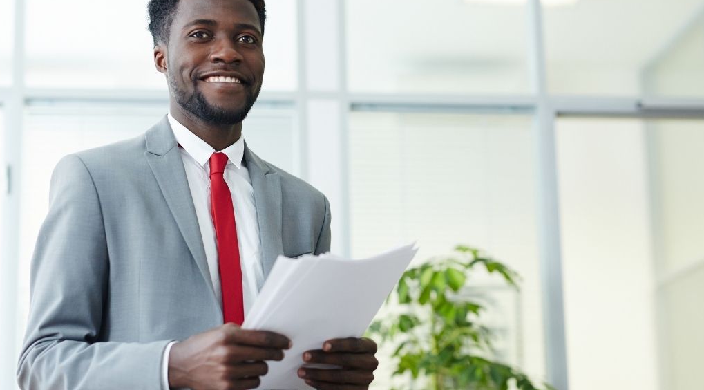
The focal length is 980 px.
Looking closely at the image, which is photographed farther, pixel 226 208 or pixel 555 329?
pixel 555 329

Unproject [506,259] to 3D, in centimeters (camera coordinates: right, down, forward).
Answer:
(64, 27, 404)

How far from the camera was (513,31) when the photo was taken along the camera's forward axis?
14.1 feet

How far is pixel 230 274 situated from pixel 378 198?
2514mm

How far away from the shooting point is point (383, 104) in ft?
13.4

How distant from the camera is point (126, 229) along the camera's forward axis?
150 centimetres

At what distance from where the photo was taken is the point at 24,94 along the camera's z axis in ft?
12.6

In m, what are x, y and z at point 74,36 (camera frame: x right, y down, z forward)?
(-1.13, -0.64, 4.00)

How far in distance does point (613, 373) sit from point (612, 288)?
20.1 inches

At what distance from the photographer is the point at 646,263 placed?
584 centimetres

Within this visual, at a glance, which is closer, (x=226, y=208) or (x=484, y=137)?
(x=226, y=208)

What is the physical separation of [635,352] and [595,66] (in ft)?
6.94

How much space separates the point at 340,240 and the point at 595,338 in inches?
91.0

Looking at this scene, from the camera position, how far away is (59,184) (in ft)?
5.01

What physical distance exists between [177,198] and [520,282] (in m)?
2.68

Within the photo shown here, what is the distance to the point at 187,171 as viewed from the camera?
1.65m

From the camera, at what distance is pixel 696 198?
18.7 ft

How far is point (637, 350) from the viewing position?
18.7ft

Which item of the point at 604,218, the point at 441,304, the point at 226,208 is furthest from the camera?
the point at 604,218

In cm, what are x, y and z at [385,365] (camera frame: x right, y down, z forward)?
(13, 67, 385)

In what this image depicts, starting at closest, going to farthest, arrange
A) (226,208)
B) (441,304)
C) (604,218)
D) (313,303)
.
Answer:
(313,303)
(226,208)
(441,304)
(604,218)

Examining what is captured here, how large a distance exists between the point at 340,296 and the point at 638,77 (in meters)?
3.37

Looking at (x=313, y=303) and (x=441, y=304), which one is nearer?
(x=313, y=303)
